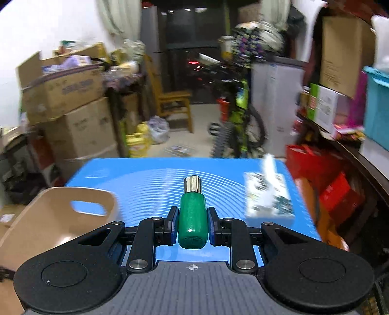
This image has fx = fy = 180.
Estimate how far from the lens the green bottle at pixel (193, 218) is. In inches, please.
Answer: 4.6
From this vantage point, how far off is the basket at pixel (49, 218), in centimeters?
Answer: 27.4
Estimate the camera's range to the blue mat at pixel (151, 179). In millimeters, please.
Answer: 491
